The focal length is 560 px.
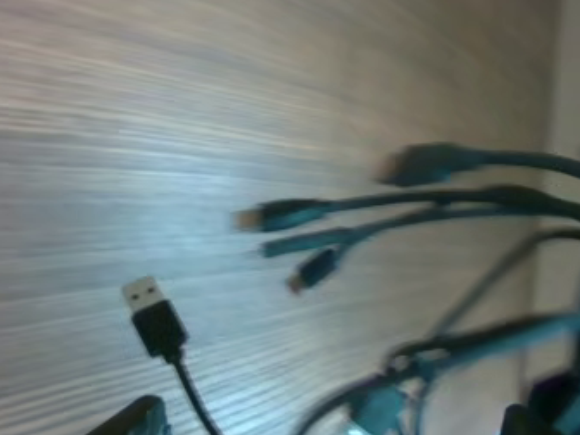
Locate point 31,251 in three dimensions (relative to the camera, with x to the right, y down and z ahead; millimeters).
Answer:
(-123, 16, 279)

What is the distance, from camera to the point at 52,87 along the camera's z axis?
0.915 feet

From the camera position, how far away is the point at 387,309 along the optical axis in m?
0.539

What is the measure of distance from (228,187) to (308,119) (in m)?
0.093

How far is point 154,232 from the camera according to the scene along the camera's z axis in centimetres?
33.0

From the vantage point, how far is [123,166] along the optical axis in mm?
311

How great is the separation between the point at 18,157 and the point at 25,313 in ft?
0.242

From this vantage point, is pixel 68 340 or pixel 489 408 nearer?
pixel 68 340

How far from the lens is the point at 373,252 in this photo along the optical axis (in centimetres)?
50.9

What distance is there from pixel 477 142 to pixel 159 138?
0.452 m

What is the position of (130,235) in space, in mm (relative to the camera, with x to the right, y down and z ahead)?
(-87, 10, 318)

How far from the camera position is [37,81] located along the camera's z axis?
10.75 inches

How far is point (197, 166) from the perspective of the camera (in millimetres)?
349

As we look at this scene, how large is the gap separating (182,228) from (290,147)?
4.30 inches

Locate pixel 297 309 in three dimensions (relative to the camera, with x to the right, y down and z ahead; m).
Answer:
(0.007, 0.072, 0.434)

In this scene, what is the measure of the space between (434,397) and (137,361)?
42.3 centimetres

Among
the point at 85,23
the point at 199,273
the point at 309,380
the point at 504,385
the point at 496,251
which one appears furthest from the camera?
the point at 504,385

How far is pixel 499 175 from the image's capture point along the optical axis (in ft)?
2.376

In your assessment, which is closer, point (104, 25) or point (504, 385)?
point (104, 25)

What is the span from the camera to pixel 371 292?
51.3 centimetres

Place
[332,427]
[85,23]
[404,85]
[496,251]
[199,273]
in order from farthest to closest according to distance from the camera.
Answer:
[496,251] > [404,85] > [332,427] > [199,273] > [85,23]

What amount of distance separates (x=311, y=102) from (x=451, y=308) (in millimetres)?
348

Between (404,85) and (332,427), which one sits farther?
(404,85)
